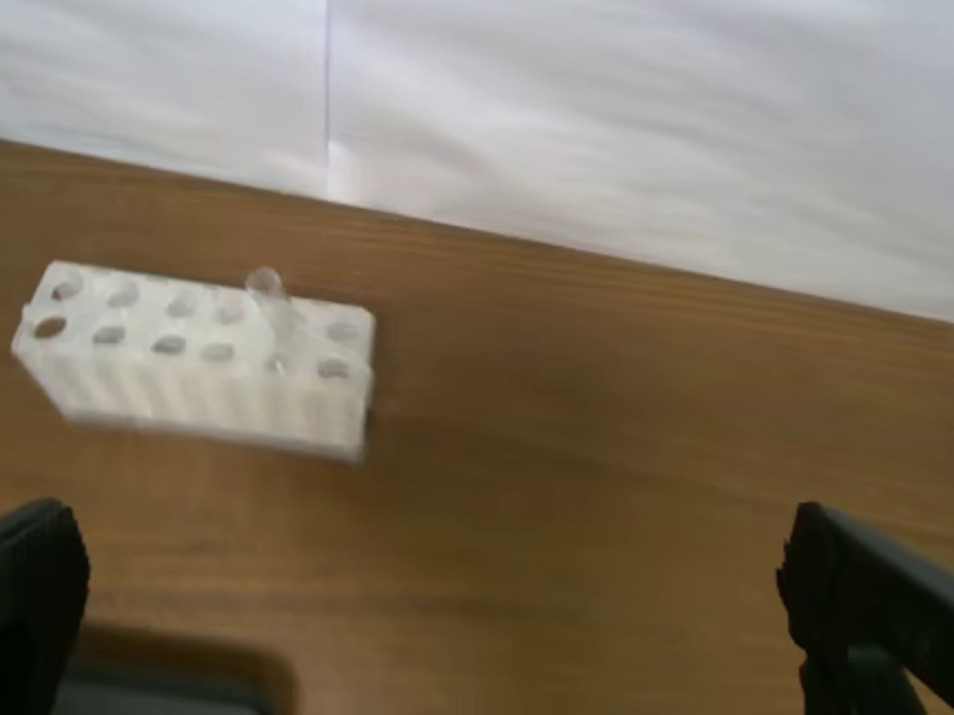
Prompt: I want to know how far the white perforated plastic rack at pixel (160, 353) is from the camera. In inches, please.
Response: 14.9 inches

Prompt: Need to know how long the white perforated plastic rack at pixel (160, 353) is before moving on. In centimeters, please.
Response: 18.3 centimeters

